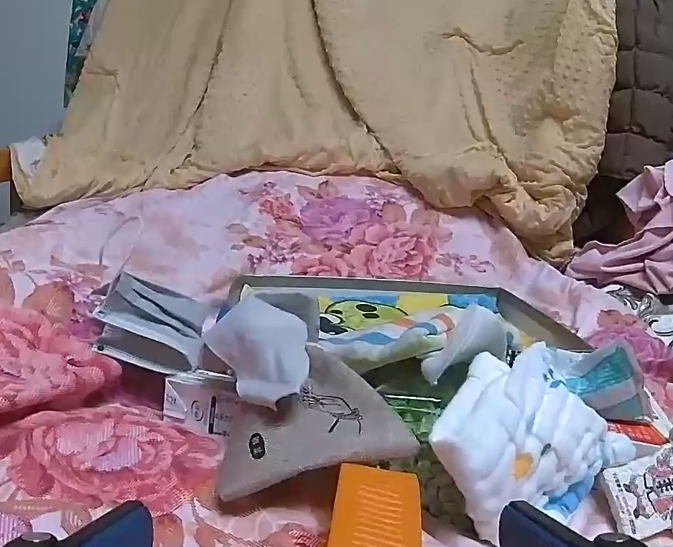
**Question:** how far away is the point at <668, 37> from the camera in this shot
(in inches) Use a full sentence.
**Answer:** The point at <668, 37> appears at a camera distance of 33.7 inches.

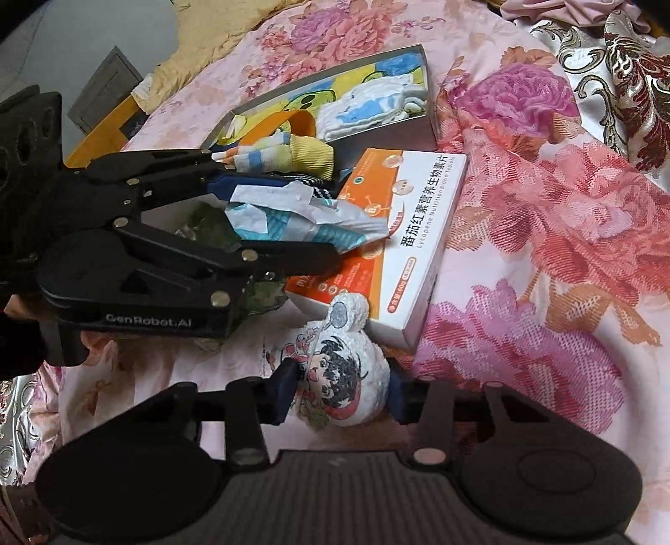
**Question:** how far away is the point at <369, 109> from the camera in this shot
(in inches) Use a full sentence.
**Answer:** The point at <369, 109> appears at a camera distance of 10.2 inches.

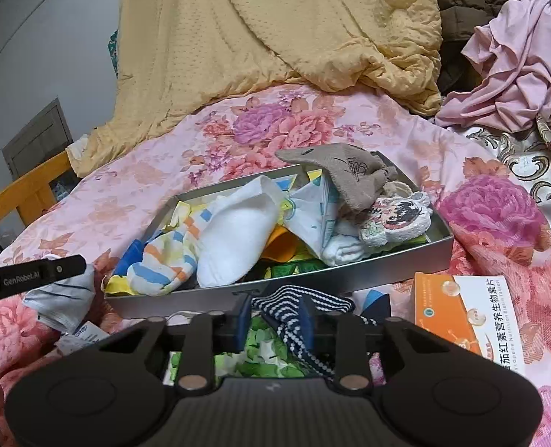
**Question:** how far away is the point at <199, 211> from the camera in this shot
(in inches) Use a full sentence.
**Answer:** The point at <199, 211> appears at a camera distance of 11.2 inches.

